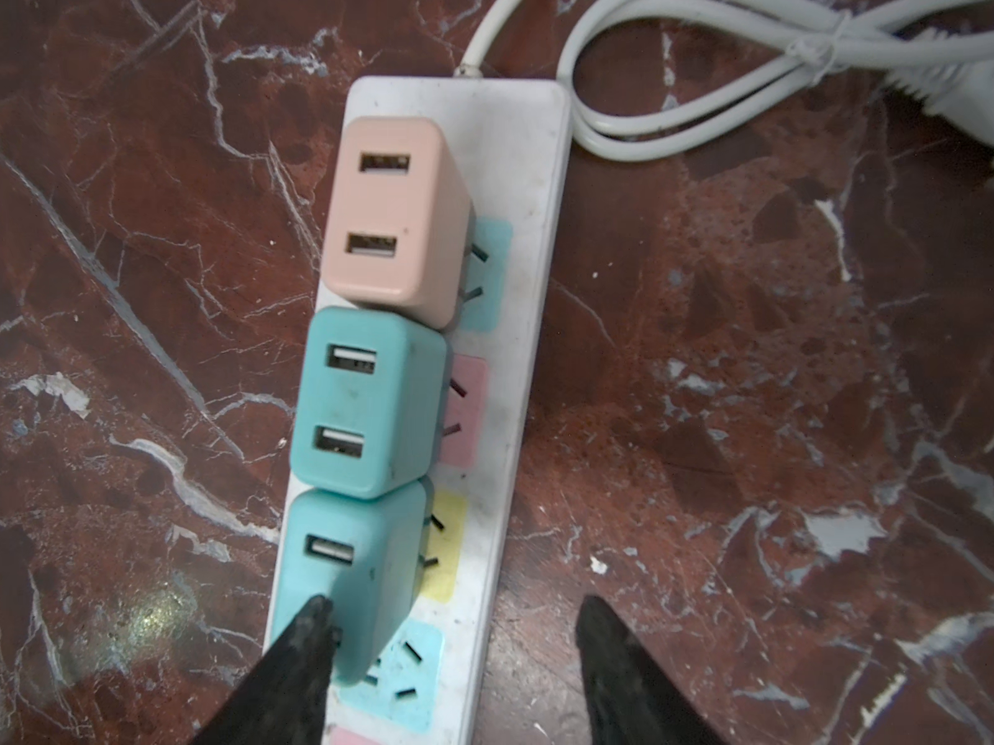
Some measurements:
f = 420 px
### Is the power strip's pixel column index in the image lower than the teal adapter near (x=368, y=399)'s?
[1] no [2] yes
1

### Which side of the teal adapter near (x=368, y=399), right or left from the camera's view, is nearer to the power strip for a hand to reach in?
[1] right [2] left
1

